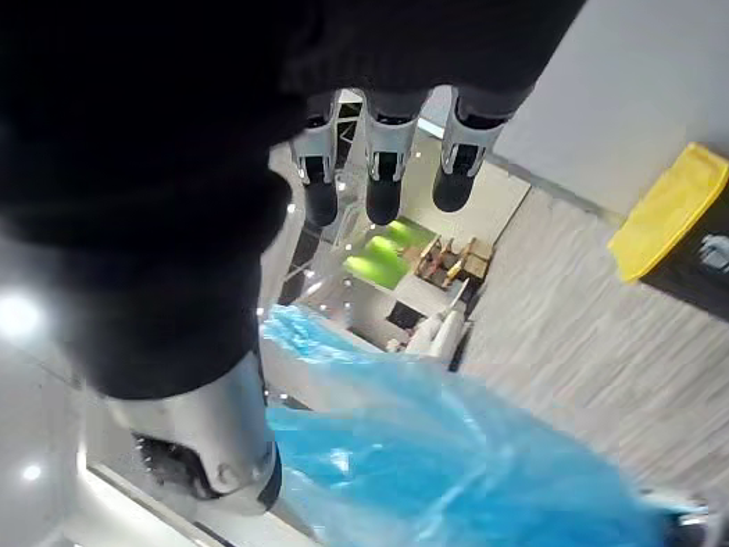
(1) How much larger is the depth of the point at x=490, y=511 than that of the point at x=564, y=13 (centimetres)?
Solution: about 8.9 centimetres
(2) Depth to the point at x=274, y=460, please. I need it in centimetres.
Solution: about 8.4 centimetres
(3) Which would the camera see as farther away: the point at x=89, y=315 or the point at x=220, y=490?
Solution: the point at x=220, y=490
(4) How far off is the point at x=163, y=363 from whoever took this picture (centimetres)?
Solution: about 5.7 centimetres
